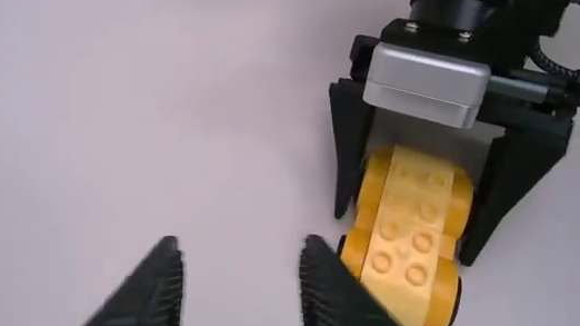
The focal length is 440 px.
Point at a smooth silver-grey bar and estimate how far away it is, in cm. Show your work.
Position in the image: (426, 88)
Edges: (369, 71), (482, 99)
Span in the image = √((482 - 369)² + (99 - 71)²) = 116 px
Physical span ≈ 4.4 cm
Depth = focal length × physical span / span in the image = 440 × 4.4 / 116 = 16.7 cm
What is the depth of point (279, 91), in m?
0.316
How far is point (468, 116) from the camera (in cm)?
17.1
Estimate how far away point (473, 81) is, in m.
0.164
